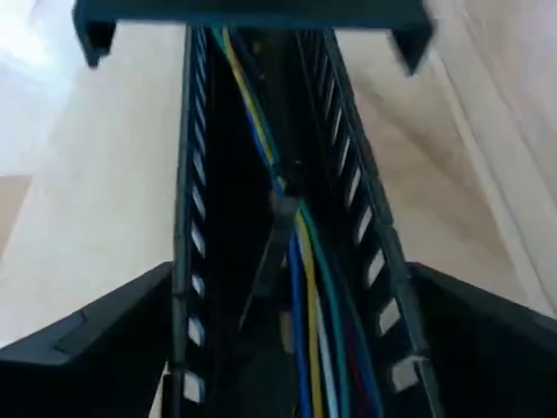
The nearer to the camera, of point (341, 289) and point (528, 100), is point (341, 289).
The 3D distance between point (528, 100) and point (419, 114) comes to five centimetres.
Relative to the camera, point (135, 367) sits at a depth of seven centimetres.
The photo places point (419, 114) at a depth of eighteen centimetres.
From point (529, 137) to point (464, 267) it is eight centimetres.
